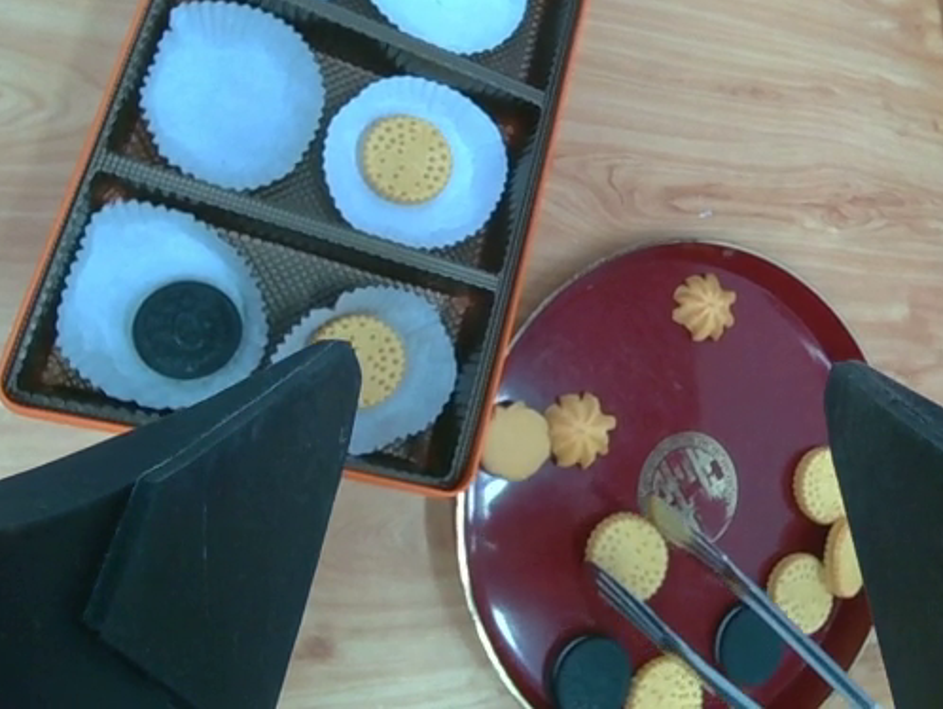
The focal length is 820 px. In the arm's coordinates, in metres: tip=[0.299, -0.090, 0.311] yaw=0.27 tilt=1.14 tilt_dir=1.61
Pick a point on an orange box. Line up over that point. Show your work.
Orange box: at (534, 179)
Spot straight below the gripper: (334, 406)
Error right in the picture ≈ 0.084 m
Error up in the picture ≈ 0.118 m
Picture right, in the arm's axes = (cos(yaw), sin(yaw)) = (cos(0.27), sin(0.27)) = (0.964, 0.267)
Picture up, in the arm's axes = (-sin(yaw), cos(yaw)) = (-0.267, 0.964)
Move = error right × picture right + error up × picture up = 0.084 × (0.964, 0.267) + 0.118 × (-0.267, 0.964) = (0.049, 0.136) m
Target = tip + move = (0.299, -0.090) + (0.049, 0.136) = (0.348, 0.046) m
Length of the move = √(0.049² + 0.136²) = 0.145 m
Lined up before the move (within 0.02 m)? 0.145 ≥ 0.02, so no
